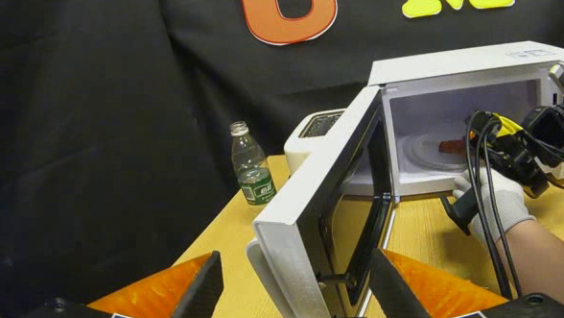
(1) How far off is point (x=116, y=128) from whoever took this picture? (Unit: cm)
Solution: 71.9
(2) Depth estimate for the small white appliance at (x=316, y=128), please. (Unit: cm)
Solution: 56.6
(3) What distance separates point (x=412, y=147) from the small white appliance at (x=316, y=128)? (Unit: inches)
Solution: 8.5
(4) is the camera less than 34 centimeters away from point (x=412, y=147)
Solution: no
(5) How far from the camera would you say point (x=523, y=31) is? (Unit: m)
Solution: 0.587
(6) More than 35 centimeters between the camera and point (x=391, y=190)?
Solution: yes
